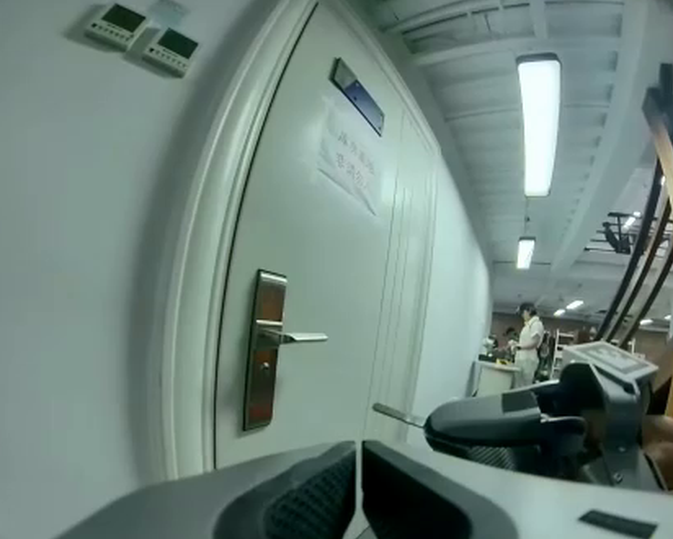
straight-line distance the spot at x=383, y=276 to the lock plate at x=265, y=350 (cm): 51.1
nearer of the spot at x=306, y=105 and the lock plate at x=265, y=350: lock plate at x=265, y=350
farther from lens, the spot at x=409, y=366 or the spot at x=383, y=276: spot at x=409, y=366
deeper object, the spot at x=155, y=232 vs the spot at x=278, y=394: spot at x=278, y=394
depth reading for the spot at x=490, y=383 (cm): 243.9
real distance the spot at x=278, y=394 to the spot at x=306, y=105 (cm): 68.4
